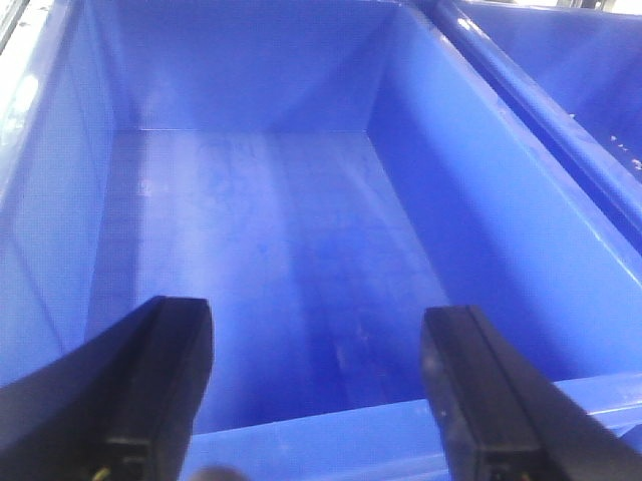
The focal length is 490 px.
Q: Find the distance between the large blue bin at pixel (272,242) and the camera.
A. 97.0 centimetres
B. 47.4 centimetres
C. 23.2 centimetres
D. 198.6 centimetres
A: B
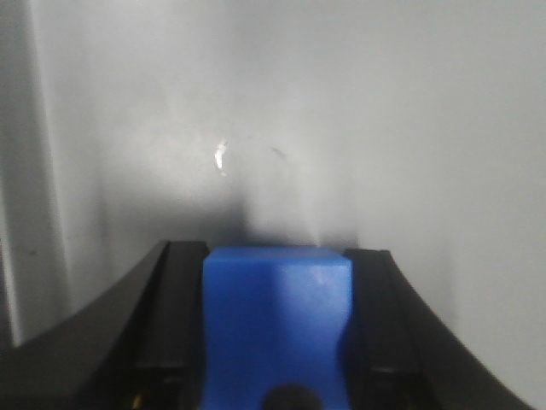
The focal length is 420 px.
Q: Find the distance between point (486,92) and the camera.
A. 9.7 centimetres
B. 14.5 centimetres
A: B
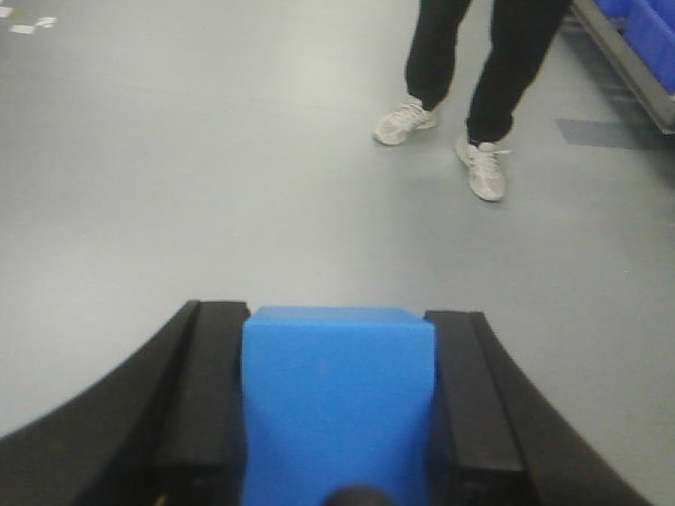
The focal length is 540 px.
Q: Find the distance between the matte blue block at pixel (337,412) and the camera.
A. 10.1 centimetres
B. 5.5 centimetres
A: A
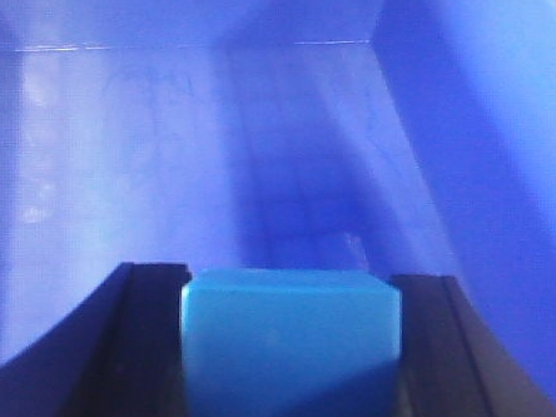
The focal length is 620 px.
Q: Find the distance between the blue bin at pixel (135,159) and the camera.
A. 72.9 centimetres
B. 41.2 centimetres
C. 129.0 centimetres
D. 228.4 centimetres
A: B
